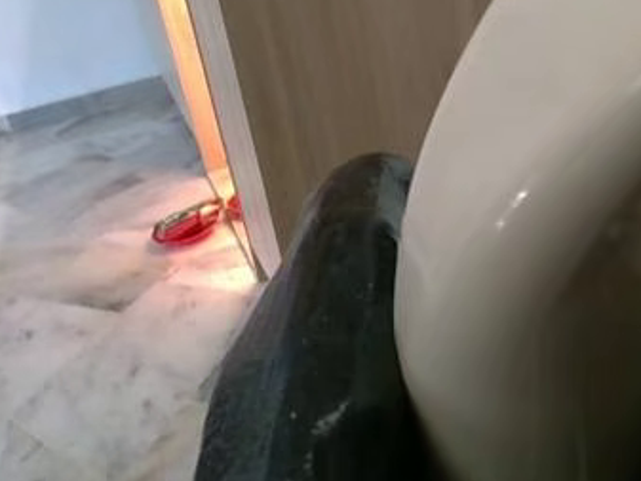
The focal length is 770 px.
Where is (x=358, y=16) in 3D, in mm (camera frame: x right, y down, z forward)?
(54, -313, 1042)

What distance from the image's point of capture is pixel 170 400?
51.83 inches

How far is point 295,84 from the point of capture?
3.479 ft

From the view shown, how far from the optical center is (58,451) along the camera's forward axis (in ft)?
4.173

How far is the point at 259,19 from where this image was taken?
1.012m

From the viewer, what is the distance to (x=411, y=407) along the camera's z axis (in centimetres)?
6.3

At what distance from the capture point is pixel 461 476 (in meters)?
0.063

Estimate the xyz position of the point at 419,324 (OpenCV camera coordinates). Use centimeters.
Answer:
(0.8, 0.6, 6.0)

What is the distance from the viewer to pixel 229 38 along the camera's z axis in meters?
1.016

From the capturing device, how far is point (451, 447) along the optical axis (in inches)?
2.45

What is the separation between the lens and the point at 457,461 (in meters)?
0.062
